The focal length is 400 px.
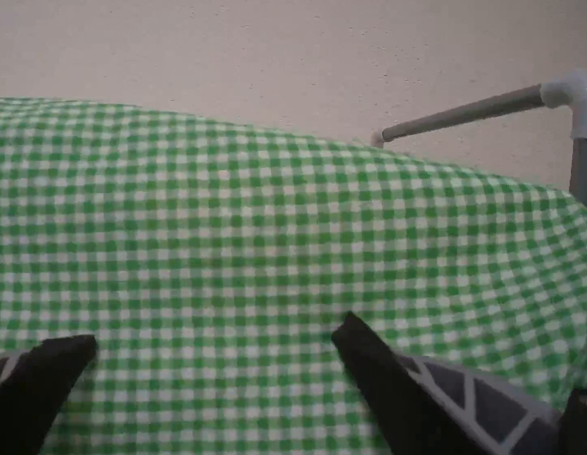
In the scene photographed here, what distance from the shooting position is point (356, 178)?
12.7 cm

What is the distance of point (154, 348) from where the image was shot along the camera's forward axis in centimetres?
11.2

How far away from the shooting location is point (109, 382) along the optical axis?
106 mm

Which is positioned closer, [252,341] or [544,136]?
[252,341]

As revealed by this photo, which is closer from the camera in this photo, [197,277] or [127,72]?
[197,277]

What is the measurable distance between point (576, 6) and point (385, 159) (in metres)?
0.622

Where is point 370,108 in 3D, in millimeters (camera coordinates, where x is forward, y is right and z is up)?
(468, 91, 137)

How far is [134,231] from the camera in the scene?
11.5cm

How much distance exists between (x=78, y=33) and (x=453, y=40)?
17.54 inches

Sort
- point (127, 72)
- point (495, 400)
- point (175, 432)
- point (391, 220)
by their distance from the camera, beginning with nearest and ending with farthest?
point (495, 400)
point (175, 432)
point (391, 220)
point (127, 72)

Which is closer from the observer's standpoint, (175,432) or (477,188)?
(175,432)

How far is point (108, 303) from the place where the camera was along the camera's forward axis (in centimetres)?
11.4

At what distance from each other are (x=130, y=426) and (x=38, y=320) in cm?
4.4

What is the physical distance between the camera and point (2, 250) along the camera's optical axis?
11.1 cm

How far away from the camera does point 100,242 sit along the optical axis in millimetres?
114

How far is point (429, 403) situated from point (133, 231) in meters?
0.090

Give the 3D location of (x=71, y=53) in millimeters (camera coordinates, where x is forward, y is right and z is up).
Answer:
(414, -253, 207)

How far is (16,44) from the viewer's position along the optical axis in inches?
15.79

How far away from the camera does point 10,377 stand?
2.75 inches

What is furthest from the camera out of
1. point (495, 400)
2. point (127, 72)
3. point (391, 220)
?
point (127, 72)

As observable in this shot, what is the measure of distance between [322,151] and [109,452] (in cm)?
11.2

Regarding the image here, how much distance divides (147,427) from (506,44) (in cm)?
58.4

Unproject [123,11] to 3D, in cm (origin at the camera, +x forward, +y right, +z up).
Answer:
(41.9, -18.9, 25.3)
